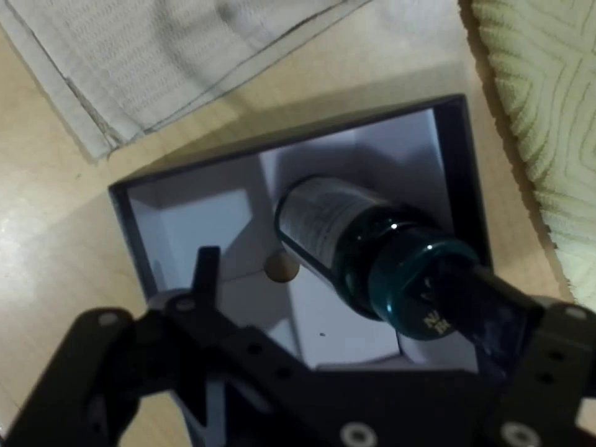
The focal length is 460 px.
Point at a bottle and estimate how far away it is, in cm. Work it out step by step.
Pixel: (368, 243)
Opposite edges: (347, 304), (394, 203)
Apparent size = √((394 - 347)² + (304 - 203)²) = 111 px
True size ≈ 4.2 cm
Distance = focal length × true size / apparent size = 460 × 4.2 / 111 = 17.4 cm
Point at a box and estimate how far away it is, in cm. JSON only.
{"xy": [192, 205], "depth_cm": 24.7}
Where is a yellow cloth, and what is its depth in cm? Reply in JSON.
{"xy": [564, 44], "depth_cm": 25.5}
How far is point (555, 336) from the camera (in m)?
0.10
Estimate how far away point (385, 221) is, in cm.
16.7
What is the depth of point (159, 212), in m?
0.25
